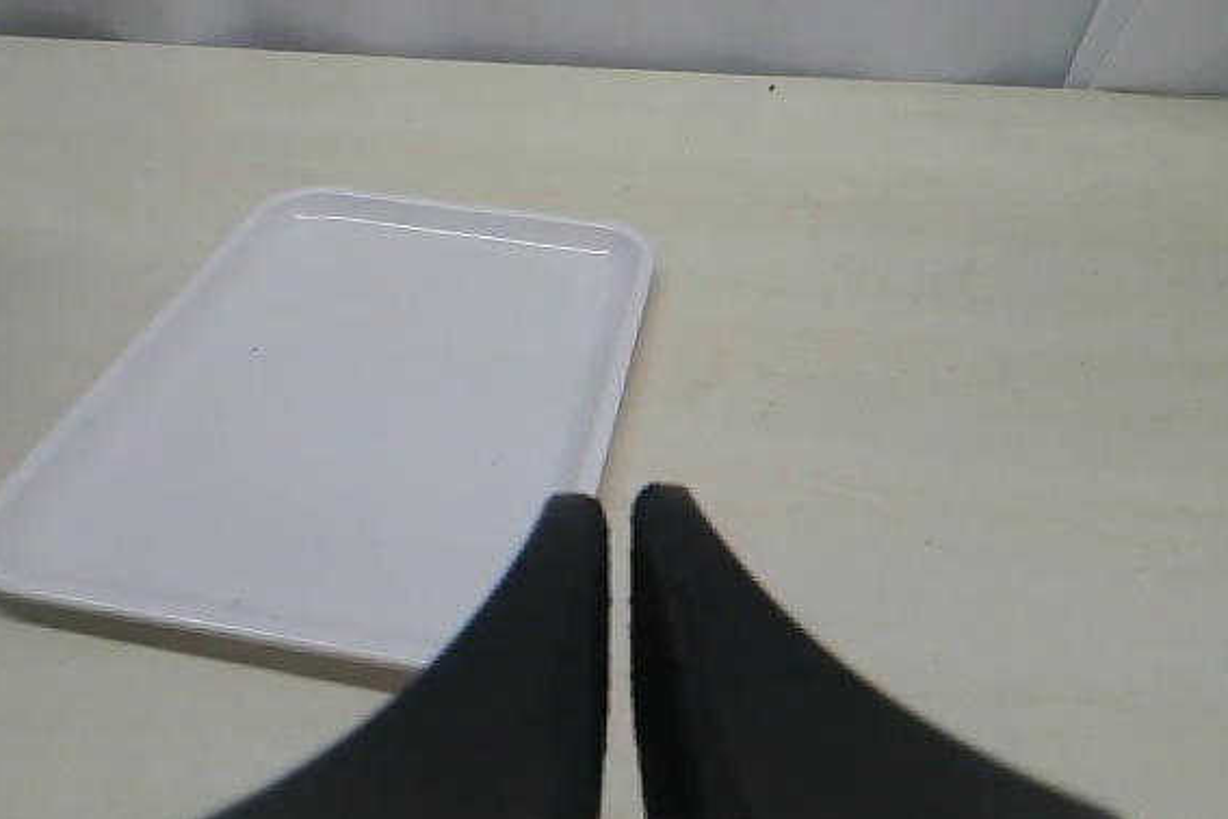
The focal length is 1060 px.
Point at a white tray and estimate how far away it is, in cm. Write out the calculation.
Position in the image: (321, 458)
Endpoints: (108, 375), (600, 463)
Size in pixels = sqrt((600 - 108)**2 + (463 - 375)**2) = 500 px
Physical size ~ 19.5 cm
Distance = focal length * physical size / size in pixels = 1060 * 19.5 / 500 = 41.3 cm
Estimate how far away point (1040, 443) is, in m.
0.41
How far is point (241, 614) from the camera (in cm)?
33.6
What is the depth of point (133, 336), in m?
0.45
